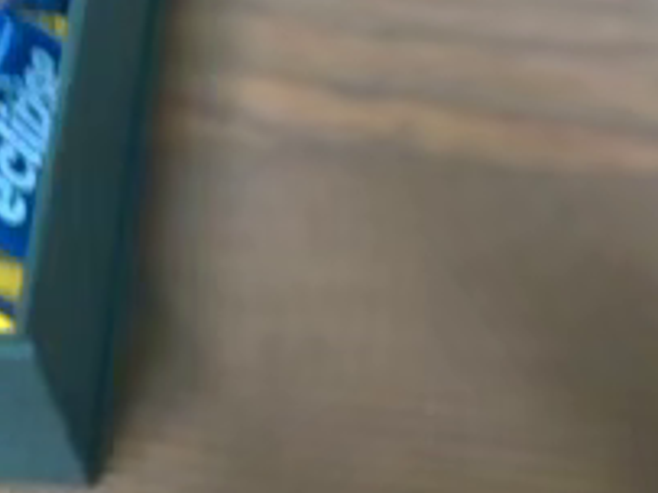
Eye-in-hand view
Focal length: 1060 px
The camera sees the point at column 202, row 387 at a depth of 10.6 in.
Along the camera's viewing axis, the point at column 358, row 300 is 11.3 in out.
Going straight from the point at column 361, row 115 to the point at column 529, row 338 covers 3.4 in.
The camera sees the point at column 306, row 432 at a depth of 10.4 in.
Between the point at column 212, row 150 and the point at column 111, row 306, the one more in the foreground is the point at column 111, row 306.
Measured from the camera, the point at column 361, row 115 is 12.7 in away.
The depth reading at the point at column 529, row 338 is 11.1 in.
